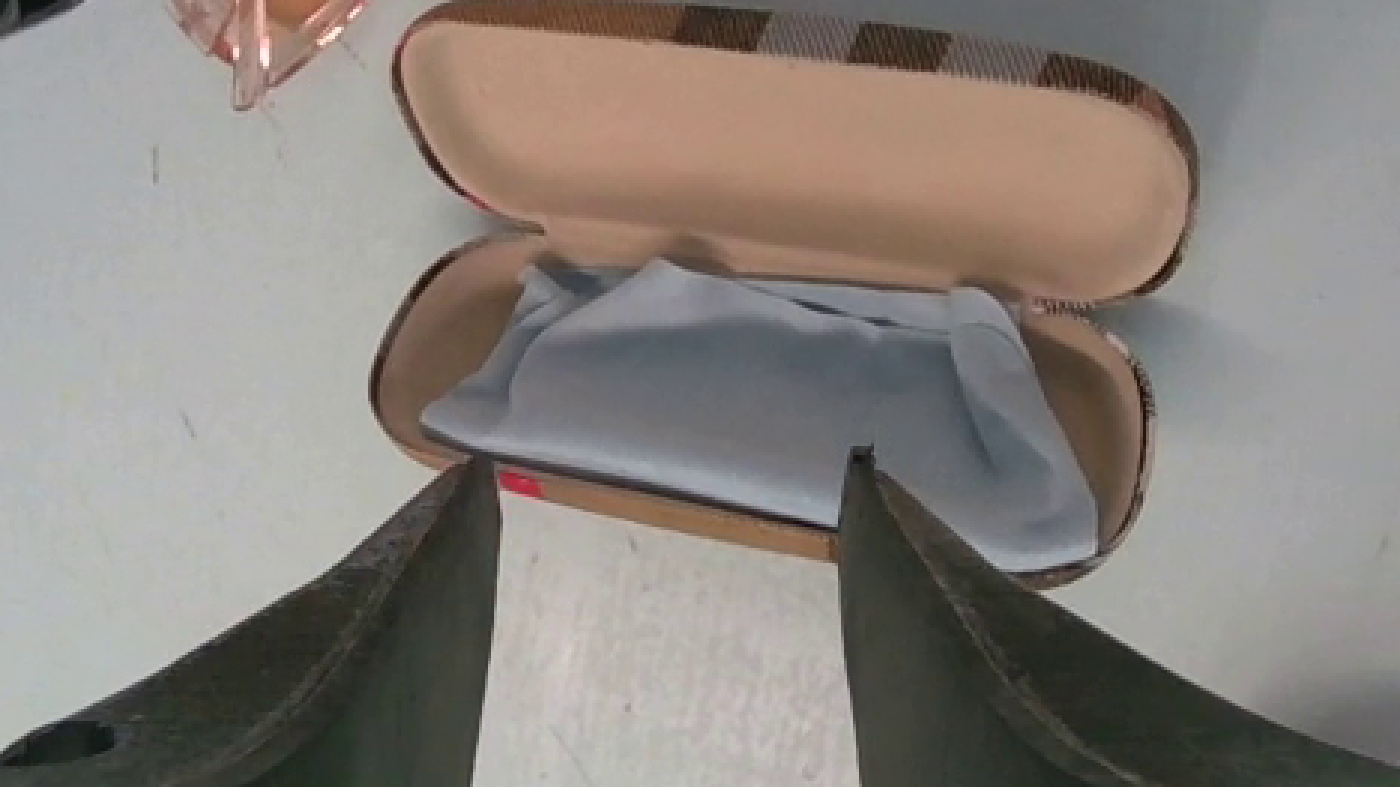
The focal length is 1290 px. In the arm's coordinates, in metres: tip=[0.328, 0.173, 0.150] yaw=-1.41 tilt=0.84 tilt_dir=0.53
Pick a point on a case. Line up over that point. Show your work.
Case: pixel (749, 145)
Spot straight below the gripper: (890, 354)
Error right in the picture ≈ -0.026 m
Error up in the picture ≈ 0.043 m
Picture right, in the arm's axes = (cos(yaw), sin(yaw)) = (cos(-1.41), sin(-1.41)) = (0.160, -0.987)
Picture up, in the arm's axes = (-sin(yaw), cos(yaw)) = (0.987, 0.160)
Move = error right × picture right + error up × picture up = -0.026 × (0.160, -0.987) + 0.043 × (0.987, 0.160) = (0.038, 0.033) m
New position = tip + move = (0.328, 0.173) + (0.038, 0.033) = (0.366, 0.206) m
Distance to move = √(0.038² + 0.033²) = 0.050 m
Lined up before moving (within 0.02 m)? 0.050 ≥ 0.02, so no
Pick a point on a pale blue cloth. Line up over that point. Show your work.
Pale blue cloth: pixel (689, 384)
Spot straight below the gripper: (890, 354)
Error right in the picture ≈ -0.039 m
Error up in the picture ≈ -0.007 m
Picture right, in the arm's axes = (cos(yaw), sin(yaw)) = (cos(-1.41), sin(-1.41)) = (0.160, -0.987)
Picture up, in the arm's axes = (-sin(yaw), cos(yaw)) = (0.987, 0.160)
Move = error right × picture right + error up × picture up = -0.039 × (0.160, -0.987) + (-0.007) × (0.987, 0.160) = (-0.013, 0.037) m
New position = tip + move = (0.328, 0.173) + (-0.013, 0.037) = (0.315, 0.210) m
Distance to move = √((-0.013)² + 0.037²) = 0.039 m
Lined up before moving (within 0.02 m)? 0.039 ≥ 0.02, so no
